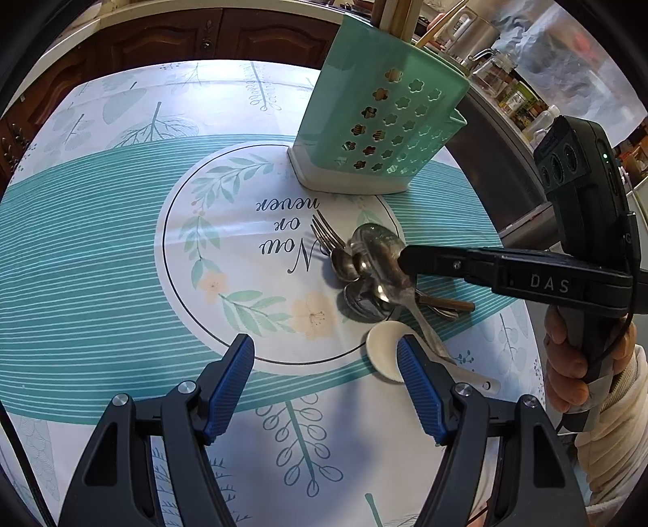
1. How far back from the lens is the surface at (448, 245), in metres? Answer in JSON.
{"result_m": 0.240}
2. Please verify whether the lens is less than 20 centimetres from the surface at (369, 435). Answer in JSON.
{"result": true}
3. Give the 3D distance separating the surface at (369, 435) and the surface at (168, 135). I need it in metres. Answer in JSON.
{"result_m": 0.293}
